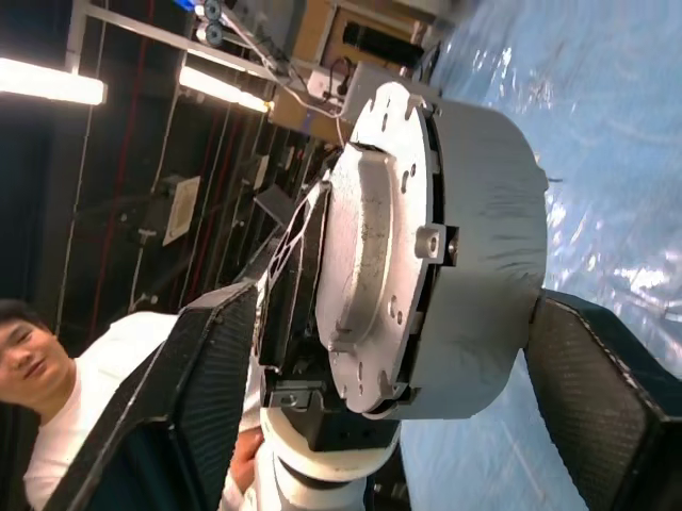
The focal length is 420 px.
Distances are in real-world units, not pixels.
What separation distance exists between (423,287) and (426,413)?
0.032 metres

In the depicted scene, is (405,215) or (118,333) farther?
(118,333)

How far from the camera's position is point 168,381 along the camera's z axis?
0.204ft

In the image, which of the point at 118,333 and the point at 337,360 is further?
the point at 118,333

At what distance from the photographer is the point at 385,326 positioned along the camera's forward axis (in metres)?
0.092

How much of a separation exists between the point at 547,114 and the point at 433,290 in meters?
0.307

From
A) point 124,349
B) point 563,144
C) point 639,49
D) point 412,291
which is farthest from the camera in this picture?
point 124,349

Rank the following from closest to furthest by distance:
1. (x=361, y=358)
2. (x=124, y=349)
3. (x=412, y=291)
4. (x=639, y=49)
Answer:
1. (x=412, y=291)
2. (x=361, y=358)
3. (x=639, y=49)
4. (x=124, y=349)

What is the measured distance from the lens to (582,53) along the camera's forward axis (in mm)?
301

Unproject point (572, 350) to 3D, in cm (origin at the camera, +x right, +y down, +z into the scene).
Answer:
(4.3, 1.7, 7.5)

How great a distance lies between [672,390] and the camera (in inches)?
2.37

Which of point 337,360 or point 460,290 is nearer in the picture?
point 460,290

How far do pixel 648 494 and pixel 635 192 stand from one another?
190 mm

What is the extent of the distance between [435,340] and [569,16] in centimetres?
37.7

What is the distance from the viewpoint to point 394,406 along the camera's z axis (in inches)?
3.66

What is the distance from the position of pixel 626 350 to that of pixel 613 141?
218 millimetres

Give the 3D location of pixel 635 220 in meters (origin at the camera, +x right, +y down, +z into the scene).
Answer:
(0.144, -0.018, 0.199)

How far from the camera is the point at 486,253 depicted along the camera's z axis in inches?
3.24

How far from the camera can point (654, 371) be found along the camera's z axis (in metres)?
0.063

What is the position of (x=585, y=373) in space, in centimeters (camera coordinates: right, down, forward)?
(4.3, 2.0, 7.1)

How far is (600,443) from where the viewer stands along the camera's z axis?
6.8cm

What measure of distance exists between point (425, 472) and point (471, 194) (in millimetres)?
305

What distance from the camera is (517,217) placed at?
8.5 cm
